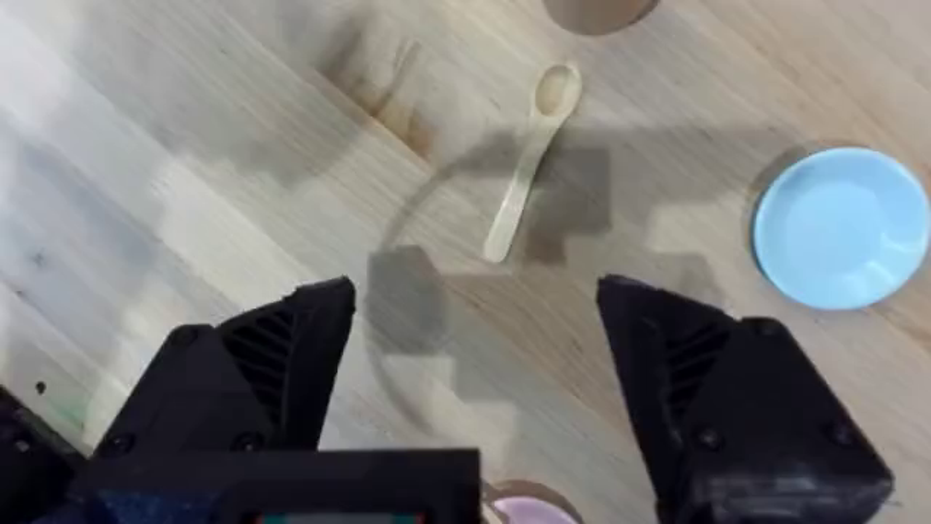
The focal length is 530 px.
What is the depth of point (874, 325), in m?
0.272
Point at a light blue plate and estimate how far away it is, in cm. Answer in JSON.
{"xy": [842, 226], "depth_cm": 26.3}
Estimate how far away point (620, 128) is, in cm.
27.4
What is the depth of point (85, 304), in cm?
32.7
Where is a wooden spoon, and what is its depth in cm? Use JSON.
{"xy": [527, 157], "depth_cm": 28.0}
